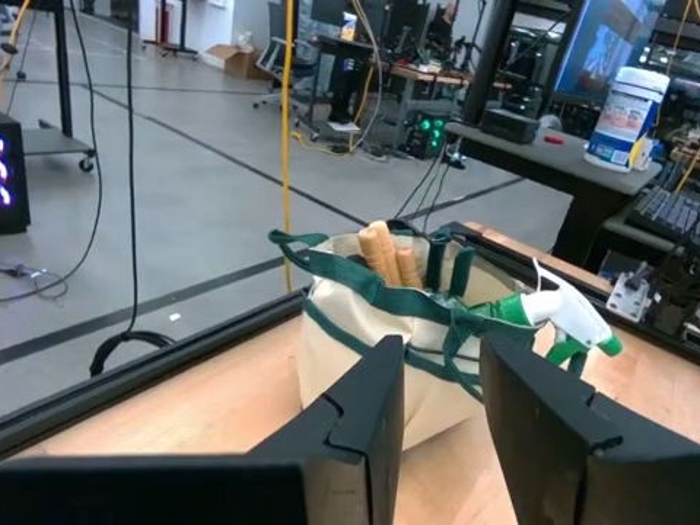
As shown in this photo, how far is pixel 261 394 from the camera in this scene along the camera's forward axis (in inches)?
16.52

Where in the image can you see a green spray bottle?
[559, 317]

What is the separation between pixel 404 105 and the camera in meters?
4.64

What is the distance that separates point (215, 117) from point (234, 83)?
1.53 metres

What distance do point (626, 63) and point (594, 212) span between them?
50.6 centimetres

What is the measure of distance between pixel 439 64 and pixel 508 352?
17.108ft

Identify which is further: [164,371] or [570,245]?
[570,245]

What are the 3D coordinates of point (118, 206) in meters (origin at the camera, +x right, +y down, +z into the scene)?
(-1.189, -0.290, 2.561)

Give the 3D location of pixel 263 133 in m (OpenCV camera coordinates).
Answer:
(-0.765, -1.157, 4.333)

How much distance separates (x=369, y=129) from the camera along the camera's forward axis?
4659 mm

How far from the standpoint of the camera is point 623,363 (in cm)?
57.4

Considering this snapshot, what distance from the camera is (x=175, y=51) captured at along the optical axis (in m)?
6.50

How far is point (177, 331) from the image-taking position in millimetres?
1774

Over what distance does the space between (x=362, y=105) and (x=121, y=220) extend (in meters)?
2.85

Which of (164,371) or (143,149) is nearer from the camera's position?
(164,371)

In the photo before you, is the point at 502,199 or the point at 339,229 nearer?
the point at 339,229

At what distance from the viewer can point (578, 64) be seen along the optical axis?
0.93 m

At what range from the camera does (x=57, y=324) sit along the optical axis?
1.69 meters
